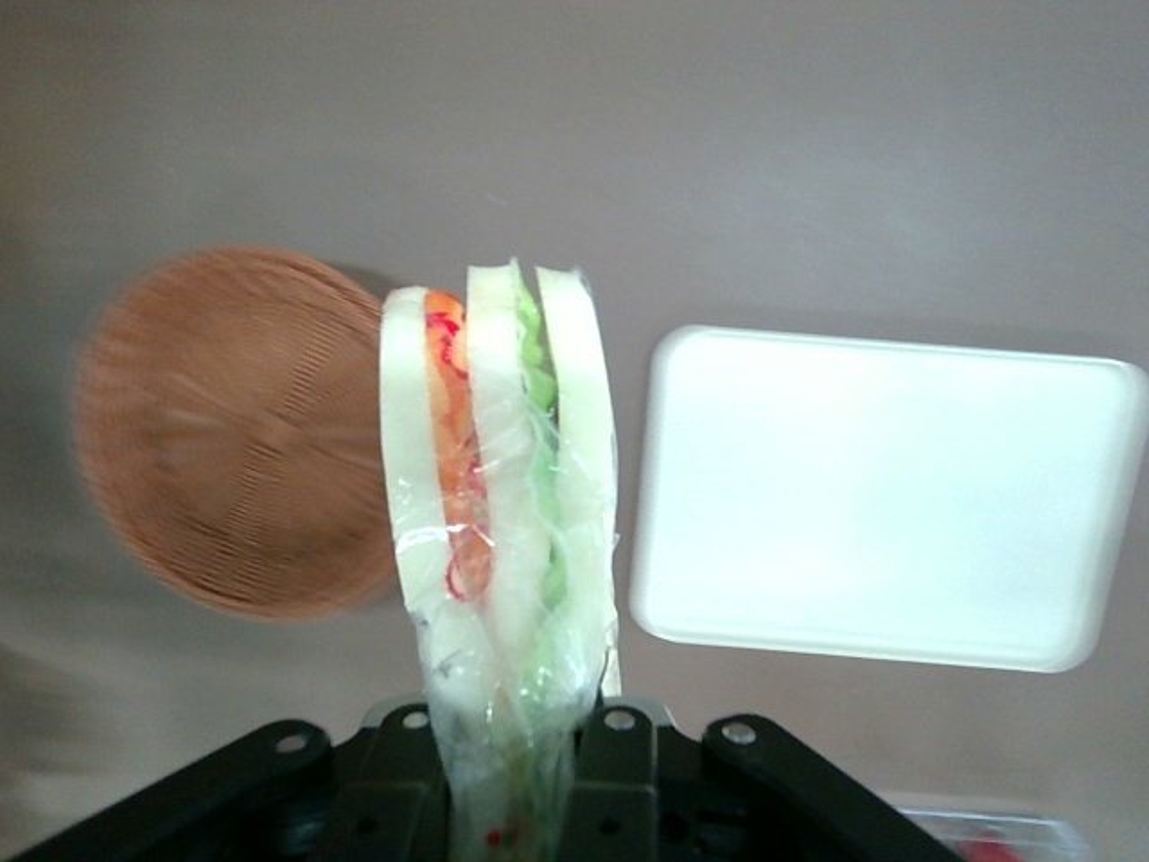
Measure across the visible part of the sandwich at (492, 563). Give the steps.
Physical size ≈ 4.4 cm
Opposite edges: (399, 571), (608, 555)
Size in pixels = √((608 − 399)² + (571 − 555)²) = 210 px
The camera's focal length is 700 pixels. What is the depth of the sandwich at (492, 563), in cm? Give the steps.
Depth = focal length × physical size ÷ size in pixels = 700 × 4.4 ÷ 210 = 14.7 cm
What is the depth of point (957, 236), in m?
0.530
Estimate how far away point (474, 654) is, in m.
0.134
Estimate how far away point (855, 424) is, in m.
0.559
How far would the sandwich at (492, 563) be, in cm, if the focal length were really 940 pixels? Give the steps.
Depth = focal length × physical size ÷ size in pixels = 940 × 4.4 ÷ 210 = 19.7 cm
